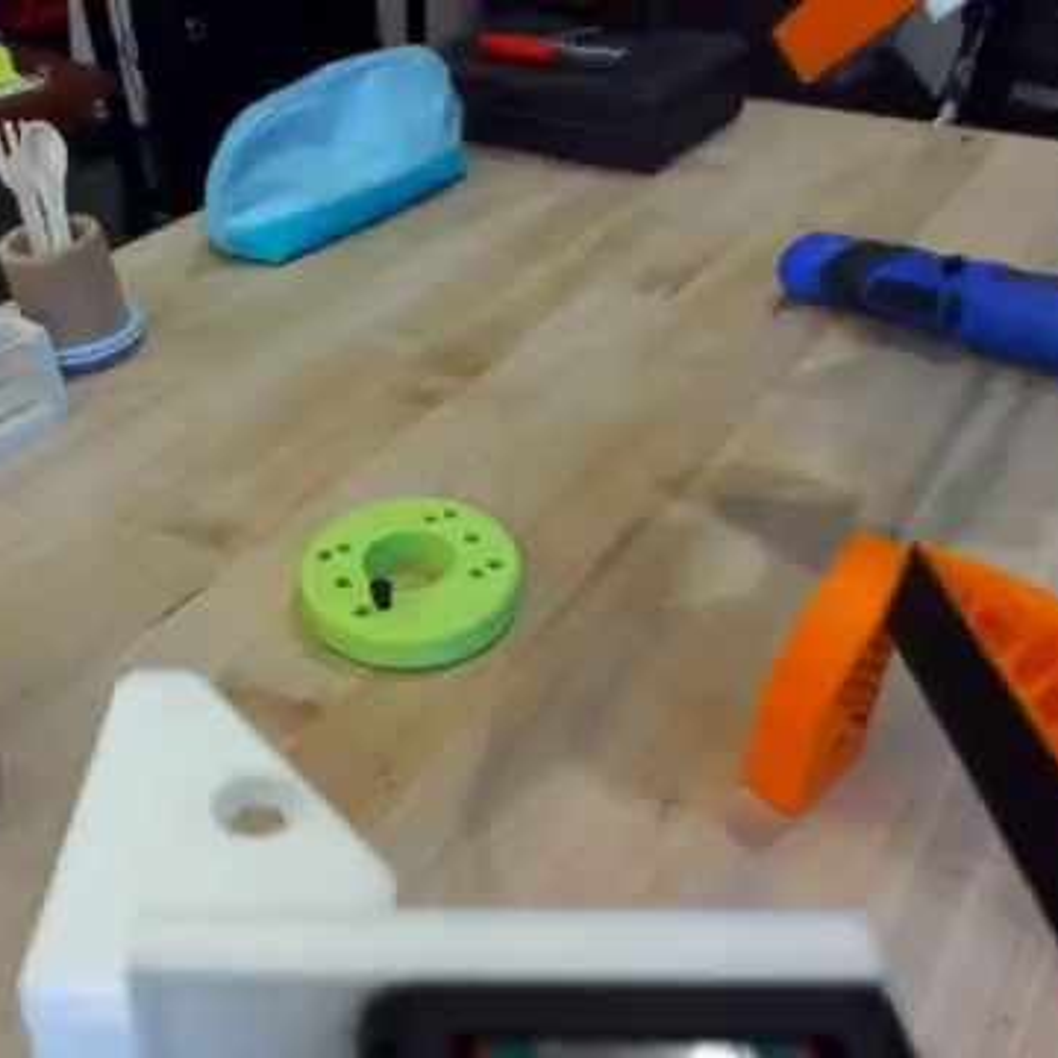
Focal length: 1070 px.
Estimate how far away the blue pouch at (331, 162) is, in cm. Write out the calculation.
Actual size ≈ 9.8 cm
Opposite edges: (295, 84), (361, 225)
Apparent size = sqrt((361 - 295)^2 + (225 - 84)^2) = 156 px
Depth = focal length * actual size / apparent size = 1070 * 9.8 / 156 = 67.2 cm
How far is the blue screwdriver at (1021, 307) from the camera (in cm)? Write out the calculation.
Actual size ≈ 4.2 cm
Opposite edges: (1008, 358), (1030, 273)
Apparent size = sqrt((1030 - 1008)^2 + (358 - 273)^2) = 88 px
Depth = focal length * actual size / apparent size = 1070 * 4.2 / 88 = 51.1 cm
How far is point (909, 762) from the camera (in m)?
0.358
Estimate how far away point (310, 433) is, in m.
0.542
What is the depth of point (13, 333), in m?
0.543
